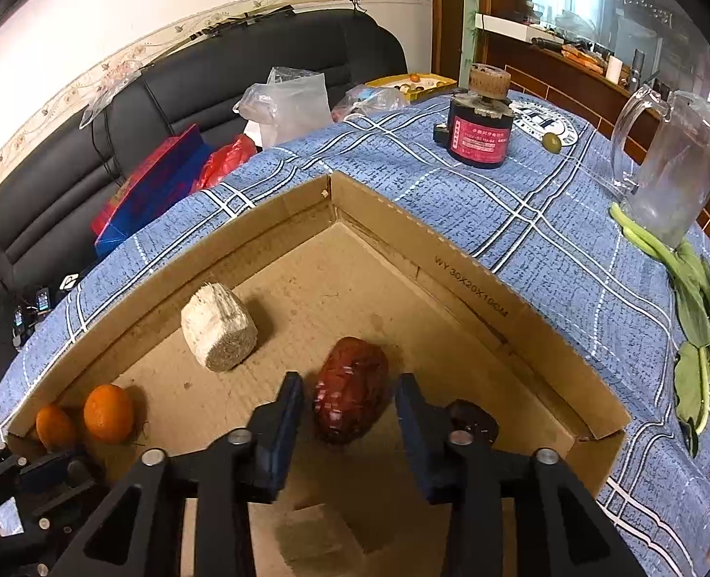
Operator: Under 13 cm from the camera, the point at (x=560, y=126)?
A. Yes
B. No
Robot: B.
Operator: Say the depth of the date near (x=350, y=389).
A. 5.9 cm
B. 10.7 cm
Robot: B.
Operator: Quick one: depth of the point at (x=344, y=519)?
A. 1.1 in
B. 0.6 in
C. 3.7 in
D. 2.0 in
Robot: C.
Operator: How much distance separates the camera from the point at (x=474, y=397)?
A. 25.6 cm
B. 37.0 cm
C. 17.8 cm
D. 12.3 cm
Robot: D.
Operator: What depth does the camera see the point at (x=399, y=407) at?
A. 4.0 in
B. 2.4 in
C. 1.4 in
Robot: A.
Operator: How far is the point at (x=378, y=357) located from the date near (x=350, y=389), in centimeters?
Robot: 1.8 cm
